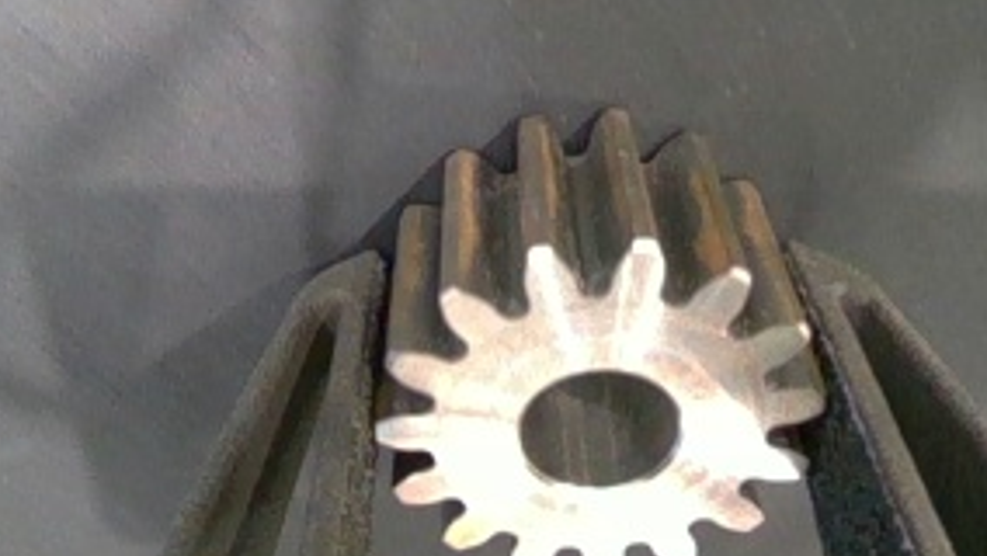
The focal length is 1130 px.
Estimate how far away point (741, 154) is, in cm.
11.5
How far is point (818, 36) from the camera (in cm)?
10.8
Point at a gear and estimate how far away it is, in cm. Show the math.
Pixel: (602, 356)
Endpoints: (387, 325), (819, 368)
Apparent size = sqrt((819 - 387)**2 + (368 - 325)**2) = 434 px
True size ~ 4.0 cm
Depth = focal length * true size / apparent size = 1130 * 4.0 / 434 = 10.4 cm
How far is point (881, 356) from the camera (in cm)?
10.3
